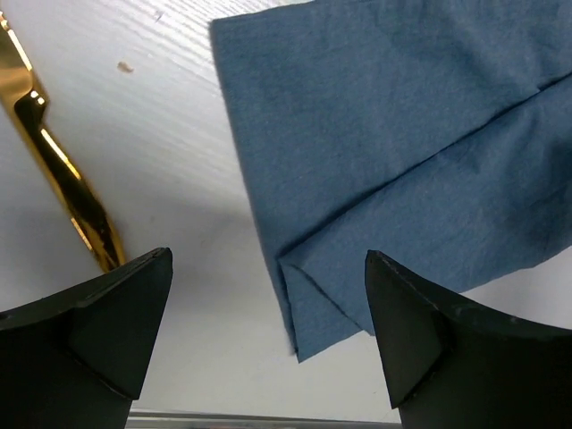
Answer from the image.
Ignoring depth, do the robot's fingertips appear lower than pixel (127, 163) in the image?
yes
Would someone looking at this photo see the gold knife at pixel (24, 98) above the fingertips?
yes
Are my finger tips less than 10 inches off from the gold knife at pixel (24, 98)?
yes
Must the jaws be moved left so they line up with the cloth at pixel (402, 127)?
no
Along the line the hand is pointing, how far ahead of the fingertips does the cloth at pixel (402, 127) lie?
11.7 centimetres
